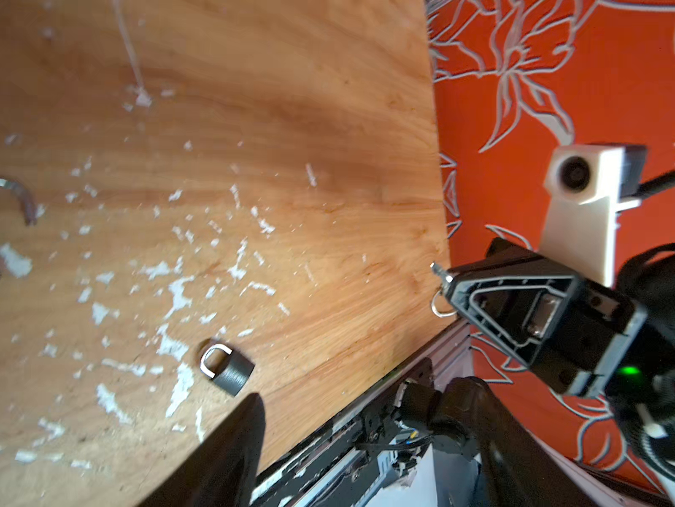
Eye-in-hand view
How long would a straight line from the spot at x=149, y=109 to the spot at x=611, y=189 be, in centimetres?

Between the spot at x=149, y=109 and the spot at x=611, y=189, the distance is 34.6 cm.

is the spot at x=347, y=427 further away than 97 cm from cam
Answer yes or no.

No

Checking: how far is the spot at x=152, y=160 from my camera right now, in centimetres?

The camera is separated from the spot at x=152, y=160 by 25.6 cm.

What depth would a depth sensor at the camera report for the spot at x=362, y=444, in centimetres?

The depth at the spot at x=362, y=444 is 41.2 cm.

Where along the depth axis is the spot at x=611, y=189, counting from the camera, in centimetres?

Along the camera's viewing axis, the spot at x=611, y=189 is 15.1 cm out.

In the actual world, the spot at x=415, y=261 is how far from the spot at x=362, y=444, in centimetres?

The direct distance between the spot at x=415, y=261 and the spot at x=362, y=444 works out to 29.2 cm.

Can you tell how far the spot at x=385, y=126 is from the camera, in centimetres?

From where the picture was taken, the spot at x=385, y=126 is about 48.2 cm away.

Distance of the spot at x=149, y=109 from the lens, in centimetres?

From the viewpoint of this photo, the spot at x=149, y=109 is 25.5 cm away.

